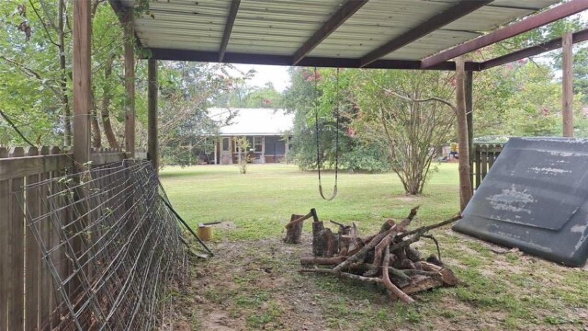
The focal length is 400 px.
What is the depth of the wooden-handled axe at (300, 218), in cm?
559.4
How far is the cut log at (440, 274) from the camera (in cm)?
385.2
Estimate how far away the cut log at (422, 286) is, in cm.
366.6
